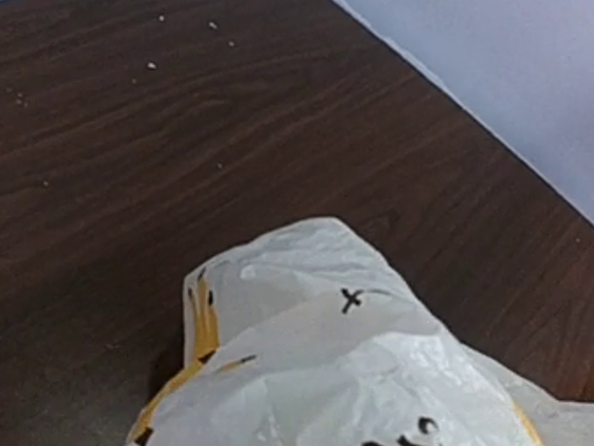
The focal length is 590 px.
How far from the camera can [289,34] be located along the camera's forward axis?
677 millimetres

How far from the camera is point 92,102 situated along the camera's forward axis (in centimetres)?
49.4

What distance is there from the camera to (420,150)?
62.4 centimetres

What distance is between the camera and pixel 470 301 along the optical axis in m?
0.507

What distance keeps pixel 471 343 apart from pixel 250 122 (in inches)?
11.16

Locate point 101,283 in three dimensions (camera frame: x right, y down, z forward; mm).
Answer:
(-135, 42, 393)

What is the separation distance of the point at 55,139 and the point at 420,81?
45.3 cm

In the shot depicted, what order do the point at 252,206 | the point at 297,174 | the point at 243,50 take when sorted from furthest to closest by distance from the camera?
the point at 243,50, the point at 297,174, the point at 252,206

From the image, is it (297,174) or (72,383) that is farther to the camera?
(297,174)

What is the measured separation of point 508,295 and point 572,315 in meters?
0.081

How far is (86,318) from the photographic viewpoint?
374 mm

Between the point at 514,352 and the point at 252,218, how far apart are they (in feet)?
0.831

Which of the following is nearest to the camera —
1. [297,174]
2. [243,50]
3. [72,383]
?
[72,383]

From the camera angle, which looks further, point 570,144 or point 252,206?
point 570,144

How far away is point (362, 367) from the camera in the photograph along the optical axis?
4.50 inches

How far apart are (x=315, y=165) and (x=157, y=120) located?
0.494 feet

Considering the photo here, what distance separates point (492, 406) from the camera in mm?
116

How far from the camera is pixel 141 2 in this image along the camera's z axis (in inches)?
24.12

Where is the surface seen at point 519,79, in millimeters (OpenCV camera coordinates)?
(283, -184, 704)

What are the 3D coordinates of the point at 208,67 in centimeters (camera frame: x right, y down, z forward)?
(-9.2, -15.6, 58.3)

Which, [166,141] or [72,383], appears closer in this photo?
[72,383]

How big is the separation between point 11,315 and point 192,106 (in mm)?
262

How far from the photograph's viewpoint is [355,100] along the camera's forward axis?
0.635m
